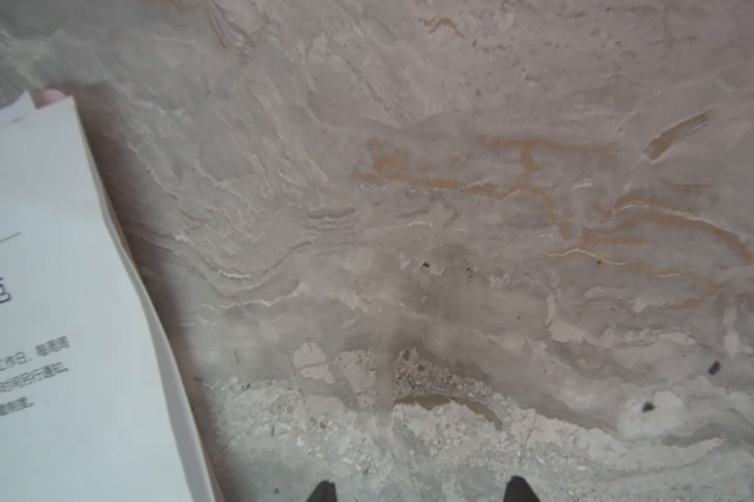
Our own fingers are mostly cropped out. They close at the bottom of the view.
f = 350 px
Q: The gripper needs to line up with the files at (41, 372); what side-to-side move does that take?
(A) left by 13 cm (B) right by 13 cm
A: A
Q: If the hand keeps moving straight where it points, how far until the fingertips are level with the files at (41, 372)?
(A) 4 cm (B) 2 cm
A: A
